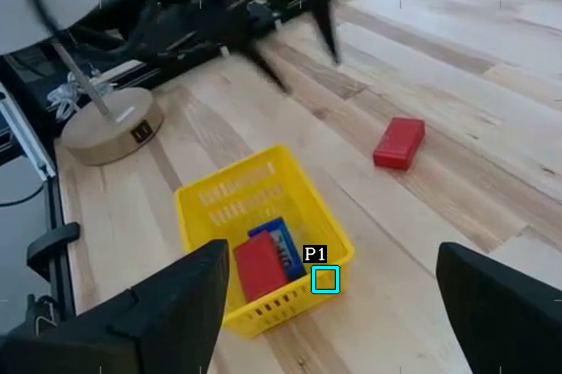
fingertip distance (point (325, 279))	17.9cm
